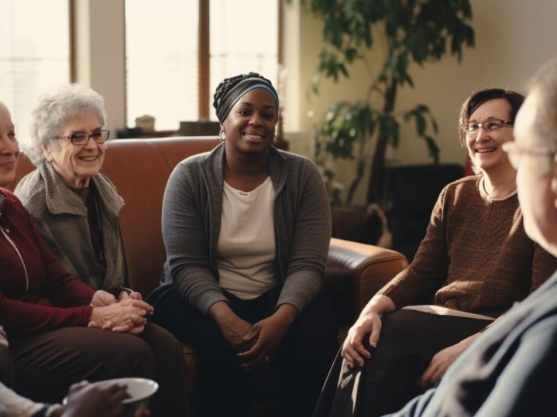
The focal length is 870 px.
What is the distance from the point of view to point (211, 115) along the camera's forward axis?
19.1 ft

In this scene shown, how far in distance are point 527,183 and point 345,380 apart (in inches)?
47.1

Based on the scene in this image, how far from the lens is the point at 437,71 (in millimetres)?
6184

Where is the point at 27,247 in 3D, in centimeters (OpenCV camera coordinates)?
(-66, 10, 226)

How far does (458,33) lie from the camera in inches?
218

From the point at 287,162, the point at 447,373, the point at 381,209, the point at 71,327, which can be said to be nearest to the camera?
the point at 447,373

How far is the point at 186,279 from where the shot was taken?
8.59ft

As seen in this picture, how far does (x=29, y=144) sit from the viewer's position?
8.61 ft

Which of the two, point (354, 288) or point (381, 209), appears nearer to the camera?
point (354, 288)

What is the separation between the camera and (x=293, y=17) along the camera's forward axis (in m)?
5.99

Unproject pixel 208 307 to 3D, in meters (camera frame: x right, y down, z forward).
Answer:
(-0.21, 0.29, 2.55)

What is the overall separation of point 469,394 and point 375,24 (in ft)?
16.1

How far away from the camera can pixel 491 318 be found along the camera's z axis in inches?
88.8

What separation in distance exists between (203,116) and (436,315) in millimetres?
3747

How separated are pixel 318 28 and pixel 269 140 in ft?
11.3

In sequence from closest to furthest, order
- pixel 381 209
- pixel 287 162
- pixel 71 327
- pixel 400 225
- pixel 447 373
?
1. pixel 447 373
2. pixel 71 327
3. pixel 287 162
4. pixel 400 225
5. pixel 381 209

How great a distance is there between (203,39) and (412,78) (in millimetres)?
1562

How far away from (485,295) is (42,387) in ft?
3.77

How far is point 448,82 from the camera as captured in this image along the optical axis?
6.13 meters

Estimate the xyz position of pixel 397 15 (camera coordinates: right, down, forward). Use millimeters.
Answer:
(748, -1212, 5490)

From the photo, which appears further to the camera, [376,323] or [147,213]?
[147,213]

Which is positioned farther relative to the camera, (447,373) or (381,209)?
(381,209)

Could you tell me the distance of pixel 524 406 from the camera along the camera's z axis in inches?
42.2
